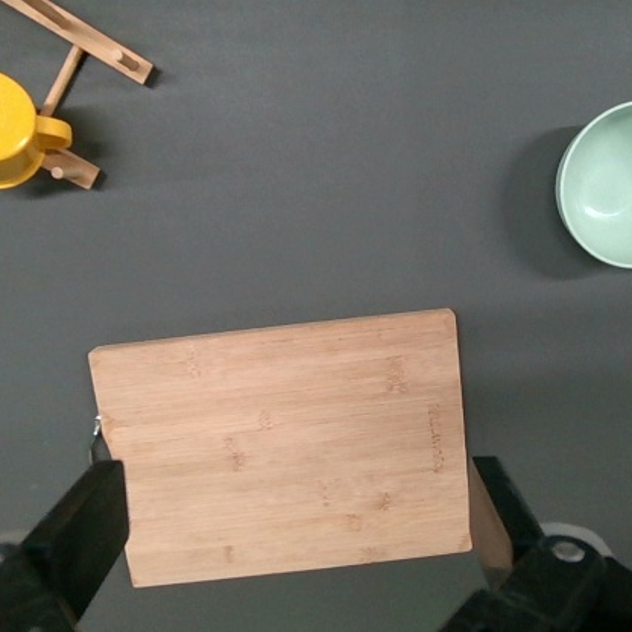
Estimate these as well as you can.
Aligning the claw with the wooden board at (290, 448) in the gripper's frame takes 3.3 cm to the left and 13.1 cm down.
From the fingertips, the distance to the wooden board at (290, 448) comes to 39.1 cm.
